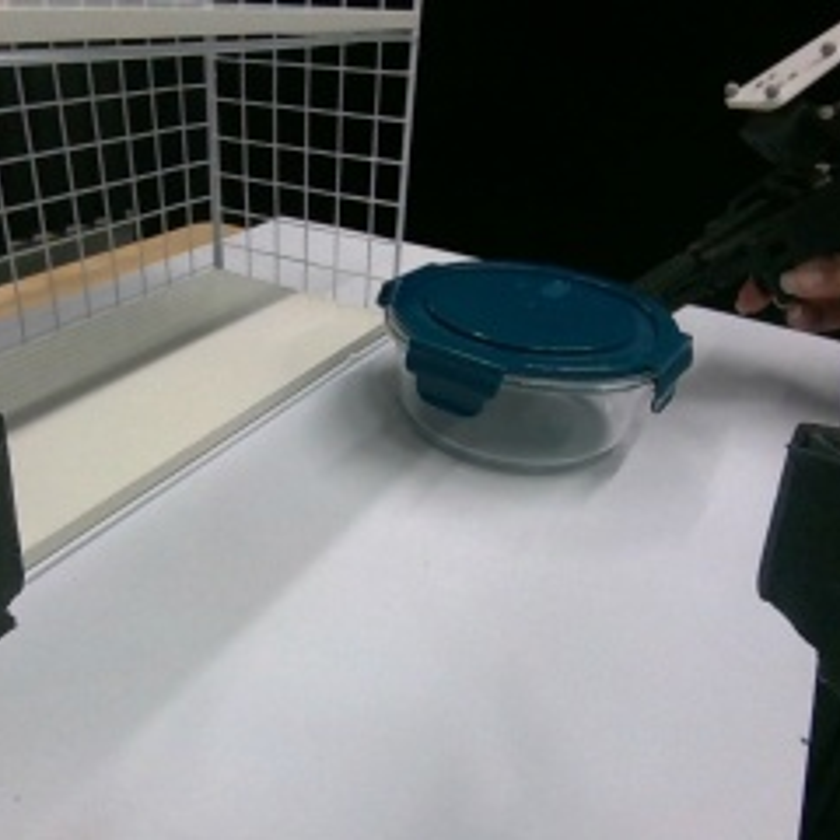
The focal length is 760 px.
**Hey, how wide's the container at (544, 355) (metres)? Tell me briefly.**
About 0.141 m.

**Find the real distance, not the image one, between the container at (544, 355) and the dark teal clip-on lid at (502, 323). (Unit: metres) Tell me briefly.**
Estimated: 0.033 m.

